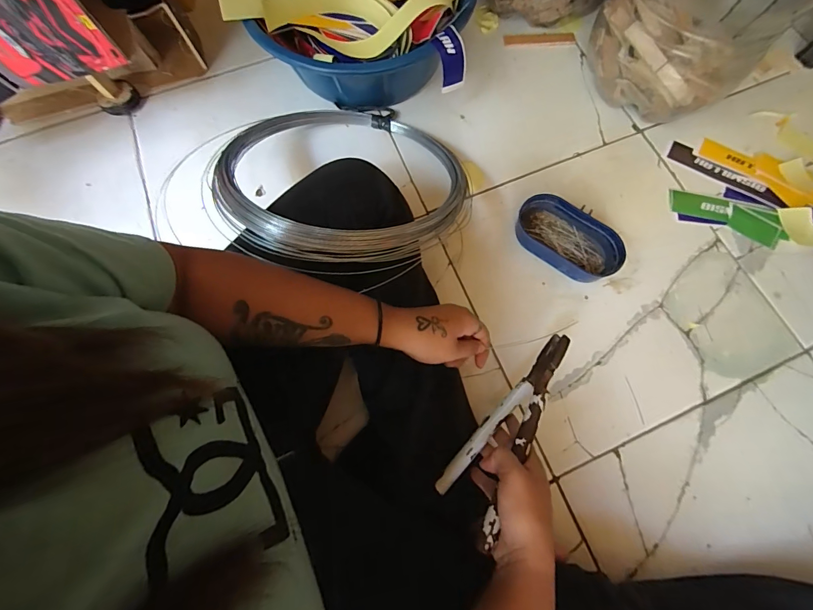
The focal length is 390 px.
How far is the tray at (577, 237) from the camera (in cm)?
57.7
